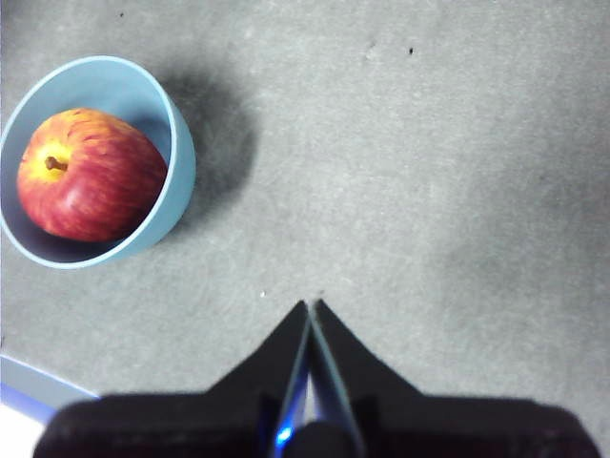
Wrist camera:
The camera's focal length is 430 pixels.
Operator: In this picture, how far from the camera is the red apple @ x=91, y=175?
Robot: 8.7 in.
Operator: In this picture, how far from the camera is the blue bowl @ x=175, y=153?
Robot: 8.8 in.
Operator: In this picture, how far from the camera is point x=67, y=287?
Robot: 11.4 in.
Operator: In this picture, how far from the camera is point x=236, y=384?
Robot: 3.2 in.
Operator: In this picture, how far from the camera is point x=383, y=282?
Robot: 9.4 in.
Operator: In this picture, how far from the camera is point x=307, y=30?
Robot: 10.9 in.
